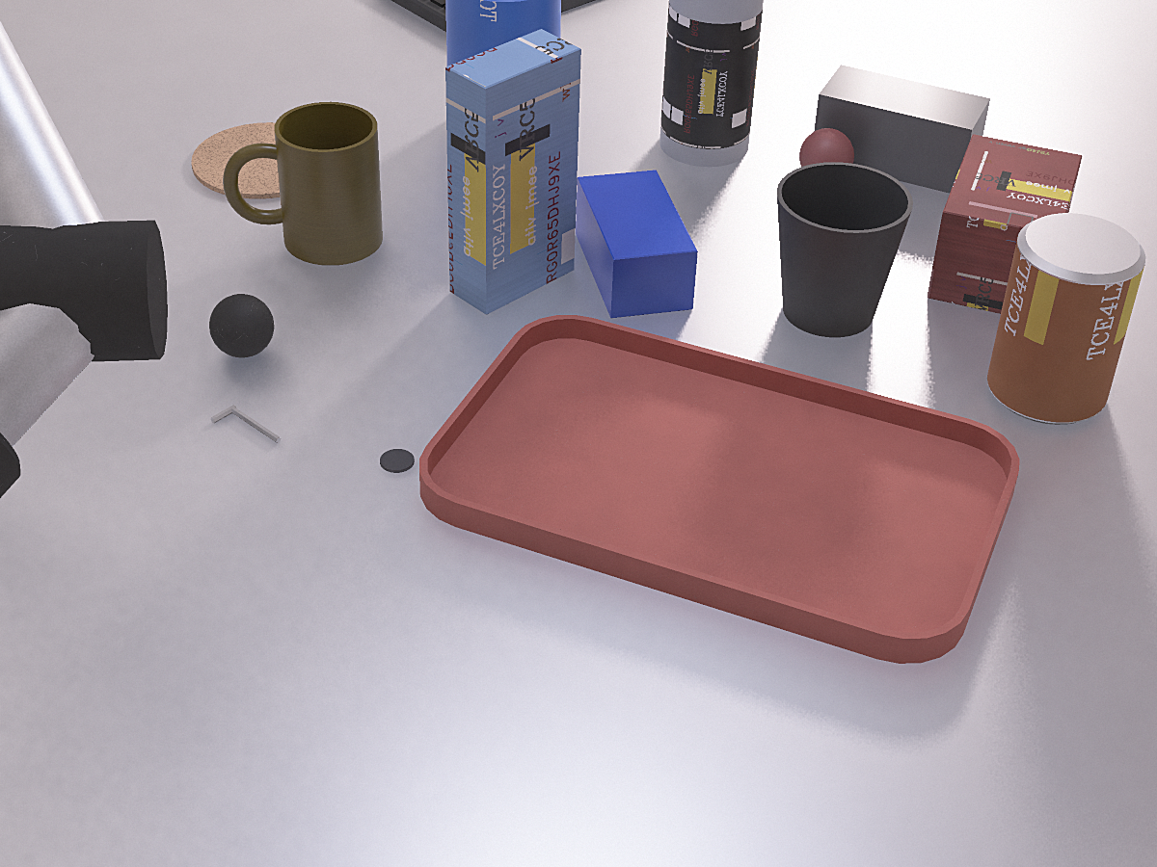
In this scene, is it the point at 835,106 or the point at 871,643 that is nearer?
the point at 871,643

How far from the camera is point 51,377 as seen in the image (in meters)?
0.678

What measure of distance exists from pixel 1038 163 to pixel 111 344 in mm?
712

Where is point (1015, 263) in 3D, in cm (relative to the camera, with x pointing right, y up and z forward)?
(25.8, 10.0, 103.2)

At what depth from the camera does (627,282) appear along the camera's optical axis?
3.696ft

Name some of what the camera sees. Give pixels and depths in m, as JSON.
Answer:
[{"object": "block", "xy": [902, 124], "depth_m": 1.264}, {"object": "tray", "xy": [728, 485], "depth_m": 1.010}]

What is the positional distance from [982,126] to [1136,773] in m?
0.584

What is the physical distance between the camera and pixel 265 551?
95.9 cm

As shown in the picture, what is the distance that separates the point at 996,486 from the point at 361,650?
0.381m

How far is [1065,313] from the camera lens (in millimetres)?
1014

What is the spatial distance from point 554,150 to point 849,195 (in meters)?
0.196

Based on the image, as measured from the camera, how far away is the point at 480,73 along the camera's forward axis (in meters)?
1.051

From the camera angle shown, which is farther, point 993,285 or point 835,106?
point 835,106

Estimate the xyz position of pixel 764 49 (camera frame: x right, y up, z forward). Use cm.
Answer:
(15.4, 31.9, 145.2)

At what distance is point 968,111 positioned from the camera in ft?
4.148

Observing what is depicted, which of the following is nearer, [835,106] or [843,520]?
[843,520]

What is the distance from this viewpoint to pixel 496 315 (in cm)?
114.1

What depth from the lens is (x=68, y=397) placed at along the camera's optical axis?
106.1cm
